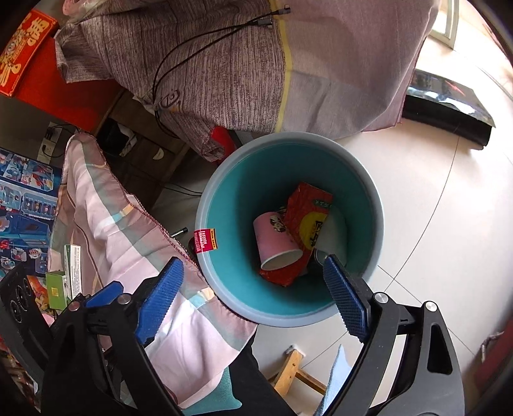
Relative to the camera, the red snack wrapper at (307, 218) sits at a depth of three hundred fifty-six millimetres.
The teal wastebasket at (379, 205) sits one hundred seventy-one millimetres from the camera.
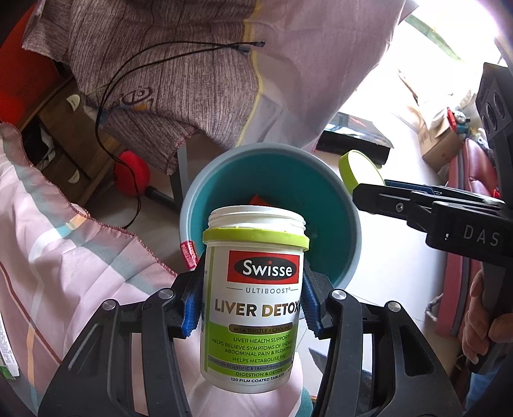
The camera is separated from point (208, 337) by seventy-three millimetres.
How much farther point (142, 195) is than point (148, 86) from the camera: four hundred eleven millimetres.
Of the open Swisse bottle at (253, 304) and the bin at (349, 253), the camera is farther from the bin.
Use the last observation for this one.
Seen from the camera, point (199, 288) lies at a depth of eighty-seven millimetres.
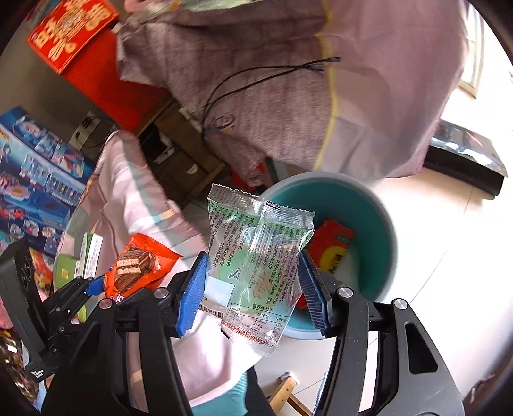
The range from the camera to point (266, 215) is one hundred twenty-five millimetres.
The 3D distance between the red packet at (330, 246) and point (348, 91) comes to three hundred seven millimetres.
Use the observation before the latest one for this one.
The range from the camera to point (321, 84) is three hundred sixty millimetres.
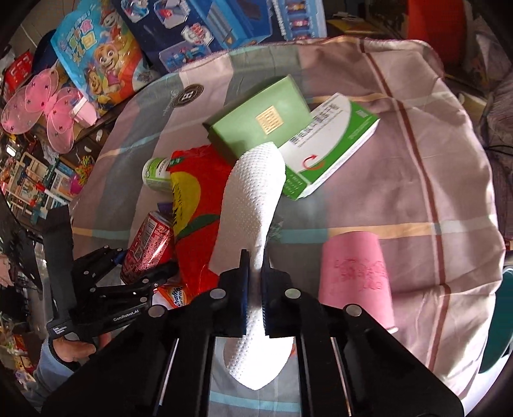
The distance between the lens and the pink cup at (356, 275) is one hundred twenty-three millimetres.
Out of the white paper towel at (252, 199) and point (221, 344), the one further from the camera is point (221, 344).
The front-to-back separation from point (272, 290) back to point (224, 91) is two hundred fifty-nine millimetres.
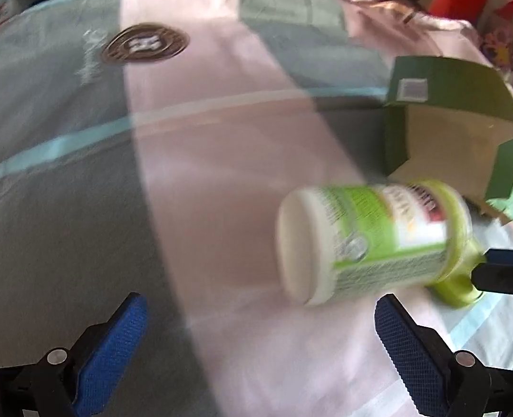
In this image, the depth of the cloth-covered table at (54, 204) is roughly one hundred thirty-four millimetres.
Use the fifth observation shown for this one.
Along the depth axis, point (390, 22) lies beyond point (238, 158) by one hundred seventy-one millimetres.
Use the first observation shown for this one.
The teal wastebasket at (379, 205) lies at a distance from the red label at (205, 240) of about two hundred seventeen millimetres.
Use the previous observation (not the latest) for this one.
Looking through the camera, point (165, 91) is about four hundred six millimetres away.
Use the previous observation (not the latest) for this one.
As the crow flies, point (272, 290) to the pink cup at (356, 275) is seventy-seven millimetres.
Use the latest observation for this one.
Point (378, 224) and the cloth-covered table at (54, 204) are one hundred sixty-two millimetres apart.
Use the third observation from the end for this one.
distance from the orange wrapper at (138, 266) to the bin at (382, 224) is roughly two hundred eighty-three millimetres
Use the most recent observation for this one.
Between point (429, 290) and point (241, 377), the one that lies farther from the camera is point (429, 290).
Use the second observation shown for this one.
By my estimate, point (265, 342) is sixty-seven millimetres from the camera.
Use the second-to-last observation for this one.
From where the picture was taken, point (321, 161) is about one hundred ninety-three millimetres away.
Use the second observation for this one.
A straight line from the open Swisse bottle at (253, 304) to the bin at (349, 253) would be two hundred seven millimetres long.
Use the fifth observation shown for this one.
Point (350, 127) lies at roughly two hundred nine millimetres from the camera.
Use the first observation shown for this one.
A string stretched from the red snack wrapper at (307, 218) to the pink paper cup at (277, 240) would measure eighty-two millimetres.
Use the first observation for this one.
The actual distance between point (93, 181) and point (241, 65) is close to three hundred twenty-eight millimetres.
